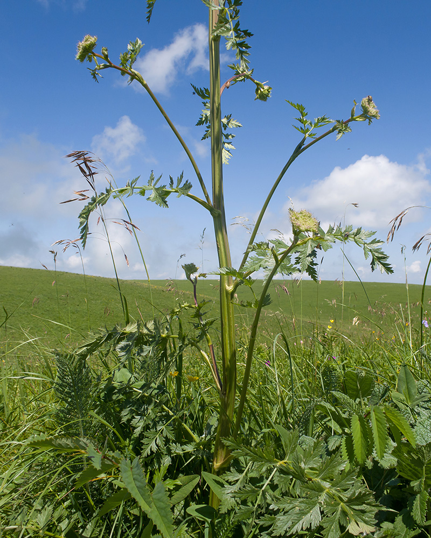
What's the depth to the green leaf near x=58, y=443?
Options: 25.1cm | 47.5cm
=> 47.5cm
In this photo, does the serrated leaf near x=136, y=483 lie less than 29cm from the point the shot was taken from?
Options: No | Yes
=> No
Depth of the spot at pixel x=422, y=415 minus depth of the spot at pixel x=278, y=259?
Options: 10.0cm | 4.5cm | 15.0cm | 6.7cm
=> 10.0cm
Tell me how far it is between the spot at pixel x=278, y=259 and the serrated leaf near x=136, y=483.
Options: 66.3cm | 27.0cm | 103.9cm | 42.3cm
=> 27.0cm
